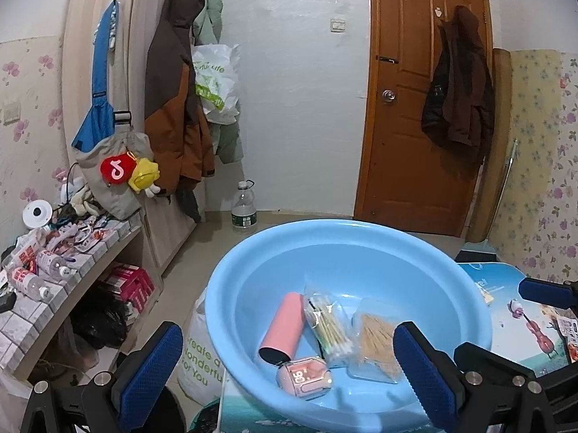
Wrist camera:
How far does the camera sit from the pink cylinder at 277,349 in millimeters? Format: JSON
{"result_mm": 228}

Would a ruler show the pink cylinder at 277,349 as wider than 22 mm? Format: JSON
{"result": true}

